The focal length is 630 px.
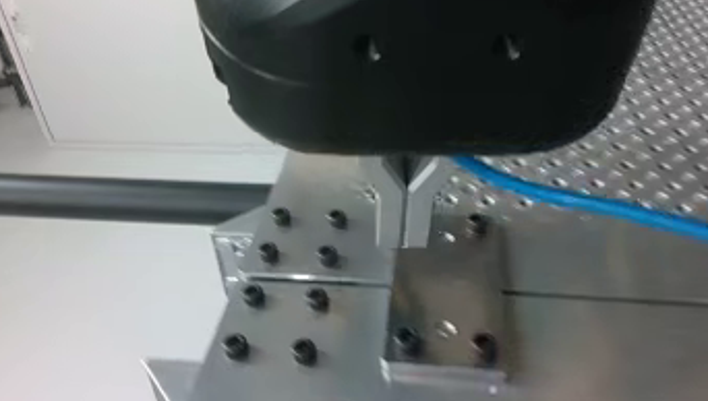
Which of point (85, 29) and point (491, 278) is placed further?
point (85, 29)

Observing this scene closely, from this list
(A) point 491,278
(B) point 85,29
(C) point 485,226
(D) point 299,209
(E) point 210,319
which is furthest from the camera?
(B) point 85,29

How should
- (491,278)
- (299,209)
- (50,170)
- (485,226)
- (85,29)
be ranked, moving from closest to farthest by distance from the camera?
(491,278)
(485,226)
(299,209)
(85,29)
(50,170)

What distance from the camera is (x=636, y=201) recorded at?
1.101 feet

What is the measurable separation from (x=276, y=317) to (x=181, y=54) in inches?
54.92

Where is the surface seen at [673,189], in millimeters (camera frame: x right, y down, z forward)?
(174, -6, 342)

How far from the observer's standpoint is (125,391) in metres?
1.105

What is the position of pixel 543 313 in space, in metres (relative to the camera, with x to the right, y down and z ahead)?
(0.082, 0.049, 0.273)

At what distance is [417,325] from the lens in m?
0.264

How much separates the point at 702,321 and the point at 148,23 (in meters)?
1.483

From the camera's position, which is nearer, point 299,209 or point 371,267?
point 371,267

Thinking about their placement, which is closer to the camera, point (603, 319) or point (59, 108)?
point (603, 319)

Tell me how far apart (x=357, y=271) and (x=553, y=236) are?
0.101 meters

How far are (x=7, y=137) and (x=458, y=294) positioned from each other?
1.896 m

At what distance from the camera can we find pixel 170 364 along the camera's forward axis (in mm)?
279

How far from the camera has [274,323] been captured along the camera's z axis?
0.906 feet

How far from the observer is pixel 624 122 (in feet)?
1.325

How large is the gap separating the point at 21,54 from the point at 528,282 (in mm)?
1667

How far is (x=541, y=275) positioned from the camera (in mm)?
292

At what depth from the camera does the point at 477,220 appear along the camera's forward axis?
1.042 feet

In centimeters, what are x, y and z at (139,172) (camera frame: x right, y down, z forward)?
(-56.0, -7.3, 165.0)

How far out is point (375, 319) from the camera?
0.275 m

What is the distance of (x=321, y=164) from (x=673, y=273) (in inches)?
7.80
